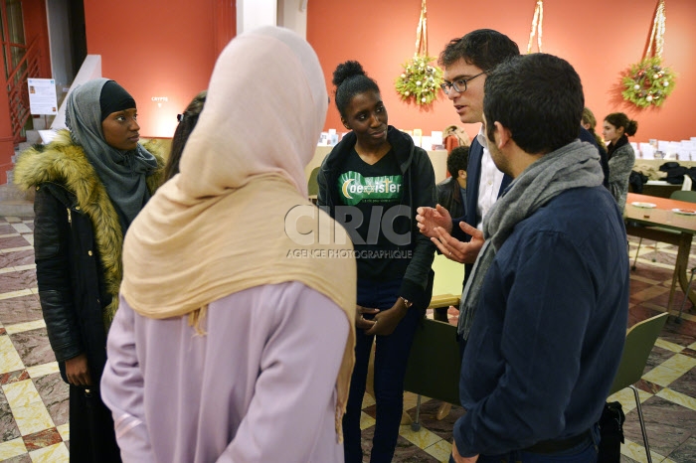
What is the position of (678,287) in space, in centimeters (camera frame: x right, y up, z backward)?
(347, -59, -490)

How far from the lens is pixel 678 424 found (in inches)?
105

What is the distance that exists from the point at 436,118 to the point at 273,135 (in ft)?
27.8

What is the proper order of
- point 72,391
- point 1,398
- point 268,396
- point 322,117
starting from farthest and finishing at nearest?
point 1,398
point 72,391
point 322,117
point 268,396

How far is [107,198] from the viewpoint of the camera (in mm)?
1628

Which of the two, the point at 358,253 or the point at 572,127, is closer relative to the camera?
the point at 572,127

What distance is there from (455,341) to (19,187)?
1.66 m

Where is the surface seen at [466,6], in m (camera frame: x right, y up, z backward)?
(2.17, 4.10, -8.52)

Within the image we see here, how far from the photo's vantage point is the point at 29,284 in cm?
429

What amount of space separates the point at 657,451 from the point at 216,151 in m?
2.80

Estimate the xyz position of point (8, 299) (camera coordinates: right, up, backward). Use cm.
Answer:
(-288, -58, -396)

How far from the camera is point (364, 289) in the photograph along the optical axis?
6.48ft

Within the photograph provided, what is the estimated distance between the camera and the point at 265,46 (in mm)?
773

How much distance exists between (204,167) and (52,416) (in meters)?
2.50

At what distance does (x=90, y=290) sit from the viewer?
1574 mm

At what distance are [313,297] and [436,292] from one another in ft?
5.79

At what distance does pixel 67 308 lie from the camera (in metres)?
1.58

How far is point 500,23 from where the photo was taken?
8.69m

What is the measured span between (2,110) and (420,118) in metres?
6.82

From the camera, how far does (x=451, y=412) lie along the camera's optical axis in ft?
8.91

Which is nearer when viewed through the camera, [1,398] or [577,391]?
[577,391]

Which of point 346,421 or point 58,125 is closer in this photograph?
point 346,421

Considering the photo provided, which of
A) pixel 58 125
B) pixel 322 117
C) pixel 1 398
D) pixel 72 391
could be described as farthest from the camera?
pixel 58 125
